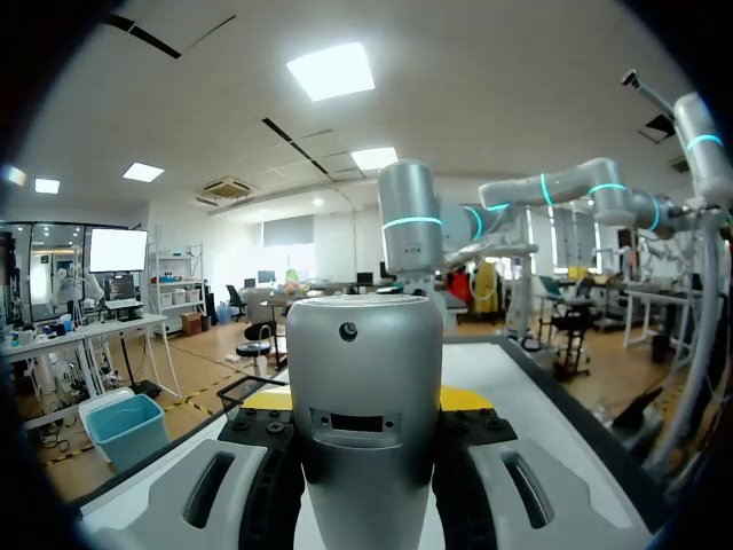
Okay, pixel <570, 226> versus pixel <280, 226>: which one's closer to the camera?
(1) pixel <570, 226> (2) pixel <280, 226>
1
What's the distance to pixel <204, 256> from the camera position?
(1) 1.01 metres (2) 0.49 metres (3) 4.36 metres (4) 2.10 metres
3
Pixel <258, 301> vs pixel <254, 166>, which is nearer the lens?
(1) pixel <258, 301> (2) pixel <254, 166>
2
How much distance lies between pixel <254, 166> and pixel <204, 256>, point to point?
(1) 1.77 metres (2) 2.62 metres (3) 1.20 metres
2
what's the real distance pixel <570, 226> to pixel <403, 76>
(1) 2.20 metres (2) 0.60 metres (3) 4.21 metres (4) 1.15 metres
3
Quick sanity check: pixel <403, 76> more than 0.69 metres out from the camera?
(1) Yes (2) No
1
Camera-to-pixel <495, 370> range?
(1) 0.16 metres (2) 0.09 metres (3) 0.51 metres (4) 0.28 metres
3
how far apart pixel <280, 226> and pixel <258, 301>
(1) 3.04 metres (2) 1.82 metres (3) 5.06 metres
2
